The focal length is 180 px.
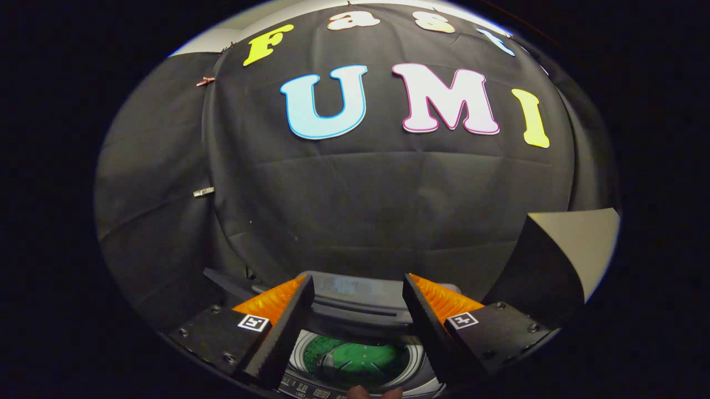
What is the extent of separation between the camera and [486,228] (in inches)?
20.03

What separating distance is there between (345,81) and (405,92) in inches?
7.64

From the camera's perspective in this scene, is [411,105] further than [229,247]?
No

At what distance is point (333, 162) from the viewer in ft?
1.768

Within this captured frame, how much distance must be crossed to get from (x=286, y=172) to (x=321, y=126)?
0.699 feet

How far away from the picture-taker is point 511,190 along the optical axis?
45.2cm

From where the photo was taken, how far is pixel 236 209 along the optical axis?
0.686 m

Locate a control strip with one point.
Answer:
(310, 386)

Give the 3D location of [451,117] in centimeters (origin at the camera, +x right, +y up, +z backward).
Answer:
(27.4, 30.8, -42.9)

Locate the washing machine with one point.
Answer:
[360, 304]

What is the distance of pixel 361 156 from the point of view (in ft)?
1.703

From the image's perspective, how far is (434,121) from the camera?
444 millimetres

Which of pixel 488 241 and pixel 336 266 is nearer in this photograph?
pixel 488 241

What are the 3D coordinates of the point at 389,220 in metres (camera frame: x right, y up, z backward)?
(0.093, -0.050, -0.566)

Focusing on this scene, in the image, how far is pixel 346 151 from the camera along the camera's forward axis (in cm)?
52.1

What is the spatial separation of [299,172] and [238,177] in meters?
0.307

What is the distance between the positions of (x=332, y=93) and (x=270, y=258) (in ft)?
2.629

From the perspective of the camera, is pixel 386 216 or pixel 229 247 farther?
pixel 229 247

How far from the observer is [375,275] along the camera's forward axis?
0.641 metres

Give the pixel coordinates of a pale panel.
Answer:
[577, 244]
